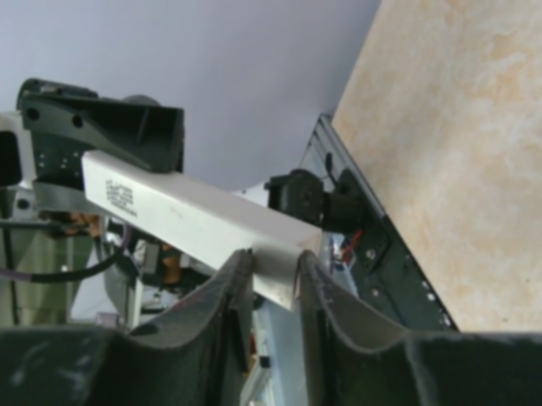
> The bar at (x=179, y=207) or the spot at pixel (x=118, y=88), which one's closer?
The bar at (x=179, y=207)
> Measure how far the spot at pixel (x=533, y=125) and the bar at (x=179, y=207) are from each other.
Around 32.5cm
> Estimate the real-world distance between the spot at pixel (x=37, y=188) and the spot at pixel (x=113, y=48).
Around 51.4cm
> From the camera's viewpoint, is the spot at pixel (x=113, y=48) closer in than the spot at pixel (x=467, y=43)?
No
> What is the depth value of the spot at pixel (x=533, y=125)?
Around 32.0cm
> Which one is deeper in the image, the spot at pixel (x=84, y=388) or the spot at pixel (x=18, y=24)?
The spot at pixel (x=18, y=24)
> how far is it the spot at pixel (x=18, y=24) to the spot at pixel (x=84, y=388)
Around 79.5cm
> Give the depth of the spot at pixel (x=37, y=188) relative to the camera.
Around 25.5cm
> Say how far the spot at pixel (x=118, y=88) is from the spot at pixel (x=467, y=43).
Around 60.4cm
